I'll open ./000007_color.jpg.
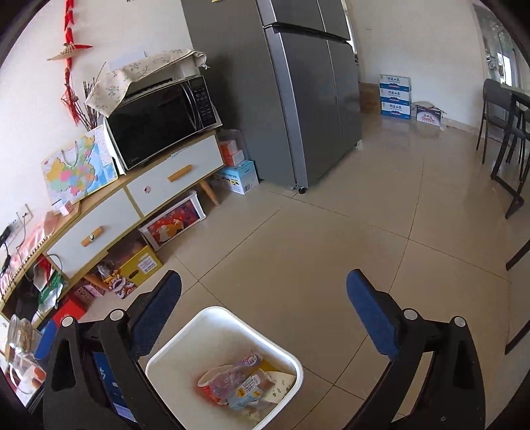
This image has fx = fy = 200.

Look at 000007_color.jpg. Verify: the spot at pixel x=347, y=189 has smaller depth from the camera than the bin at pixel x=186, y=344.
No.
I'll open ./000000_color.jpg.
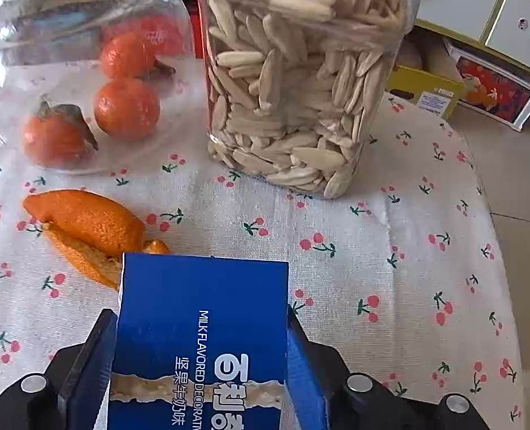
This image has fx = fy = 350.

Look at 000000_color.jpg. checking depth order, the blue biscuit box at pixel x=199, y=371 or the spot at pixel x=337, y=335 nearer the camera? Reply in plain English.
Out of the blue biscuit box at pixel x=199, y=371 and the spot at pixel x=337, y=335, closest to the camera is the blue biscuit box at pixel x=199, y=371.
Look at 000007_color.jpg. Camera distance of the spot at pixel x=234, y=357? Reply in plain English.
The image puts the spot at pixel x=234, y=357 at a depth of 40.9 cm.
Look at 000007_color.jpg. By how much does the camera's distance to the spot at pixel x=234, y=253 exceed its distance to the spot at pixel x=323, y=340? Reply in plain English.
Behind the spot at pixel x=323, y=340, at a greater camera distance, sits the spot at pixel x=234, y=253, by 33.2 cm.
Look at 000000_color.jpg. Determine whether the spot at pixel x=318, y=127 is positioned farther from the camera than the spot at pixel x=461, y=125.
No.
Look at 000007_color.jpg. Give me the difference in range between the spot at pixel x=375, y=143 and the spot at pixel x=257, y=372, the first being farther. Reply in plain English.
The extra depth of the spot at pixel x=375, y=143 over the spot at pixel x=257, y=372 is 100.8 cm.
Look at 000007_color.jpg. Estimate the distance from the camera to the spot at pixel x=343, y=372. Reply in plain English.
The spot at pixel x=343, y=372 has a depth from the camera of 39.2 cm.
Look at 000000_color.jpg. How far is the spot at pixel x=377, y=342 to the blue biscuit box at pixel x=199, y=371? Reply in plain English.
From the spot at pixel x=377, y=342 to the blue biscuit box at pixel x=199, y=371 it is 10.2 cm.
